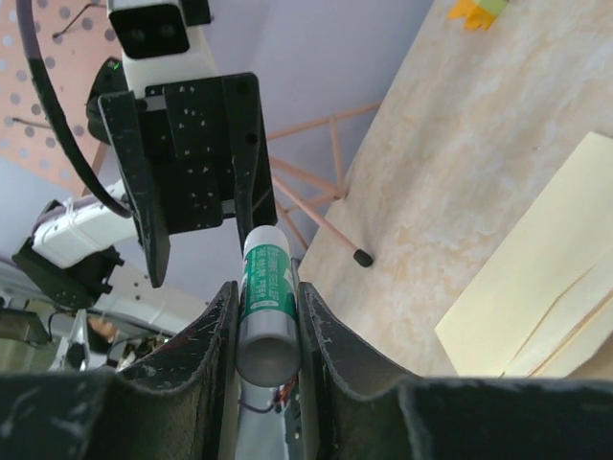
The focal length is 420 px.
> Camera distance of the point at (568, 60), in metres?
Approximately 0.390 metres
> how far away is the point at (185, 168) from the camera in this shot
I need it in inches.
Approximately 10.6 inches
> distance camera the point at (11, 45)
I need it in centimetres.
Approximately 66.6 centimetres
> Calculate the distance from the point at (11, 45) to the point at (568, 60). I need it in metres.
Approximately 0.801 metres
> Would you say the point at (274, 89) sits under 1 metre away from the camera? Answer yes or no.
Yes
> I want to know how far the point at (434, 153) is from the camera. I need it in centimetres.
Approximately 55.4 centimetres
